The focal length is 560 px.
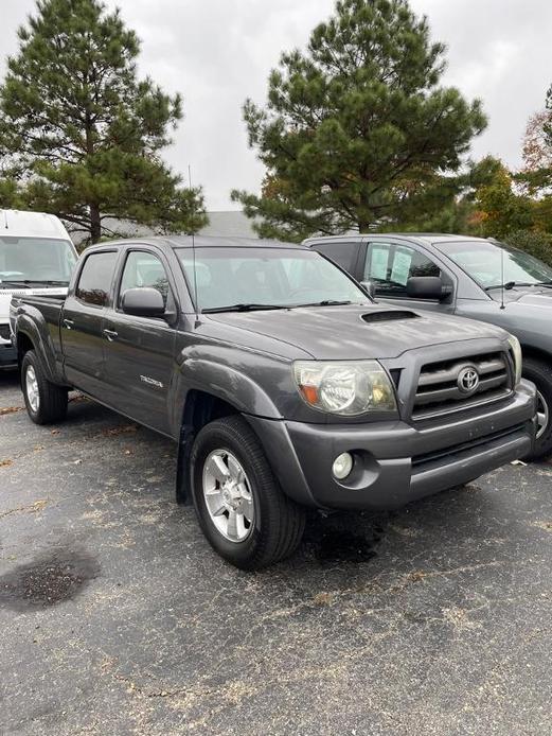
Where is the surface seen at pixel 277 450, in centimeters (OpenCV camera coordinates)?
(0, 38, 262)

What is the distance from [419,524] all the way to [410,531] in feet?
0.39

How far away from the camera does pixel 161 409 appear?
11.9 feet

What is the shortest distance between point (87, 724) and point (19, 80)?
18945 mm

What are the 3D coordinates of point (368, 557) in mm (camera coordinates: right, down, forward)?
(513, 1053, 3129)

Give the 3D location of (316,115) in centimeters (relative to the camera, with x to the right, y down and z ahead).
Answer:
(117, -734, 1633)

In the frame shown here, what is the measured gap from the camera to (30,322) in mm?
5742

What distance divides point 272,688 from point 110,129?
57.7 feet

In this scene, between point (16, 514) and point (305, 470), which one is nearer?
point (305, 470)

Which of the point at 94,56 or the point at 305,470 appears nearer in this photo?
the point at 305,470

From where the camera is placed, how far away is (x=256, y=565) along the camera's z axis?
288 centimetres

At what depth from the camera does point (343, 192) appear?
1575 cm

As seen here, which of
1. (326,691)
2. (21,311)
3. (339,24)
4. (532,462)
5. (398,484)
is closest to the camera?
(326,691)

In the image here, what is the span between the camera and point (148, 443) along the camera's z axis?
5.18 meters

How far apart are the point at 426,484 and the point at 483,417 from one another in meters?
0.55

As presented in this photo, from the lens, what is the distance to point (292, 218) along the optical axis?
663 inches

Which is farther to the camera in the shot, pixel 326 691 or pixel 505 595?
pixel 505 595

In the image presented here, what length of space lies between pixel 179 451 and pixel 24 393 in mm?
3576

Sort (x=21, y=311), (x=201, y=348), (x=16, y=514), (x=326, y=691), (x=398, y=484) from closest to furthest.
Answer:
(x=326, y=691) < (x=398, y=484) < (x=201, y=348) < (x=16, y=514) < (x=21, y=311)

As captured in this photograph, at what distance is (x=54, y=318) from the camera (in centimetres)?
524

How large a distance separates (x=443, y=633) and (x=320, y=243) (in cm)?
497

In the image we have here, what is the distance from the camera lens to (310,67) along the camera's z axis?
16906mm

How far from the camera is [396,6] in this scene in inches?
653
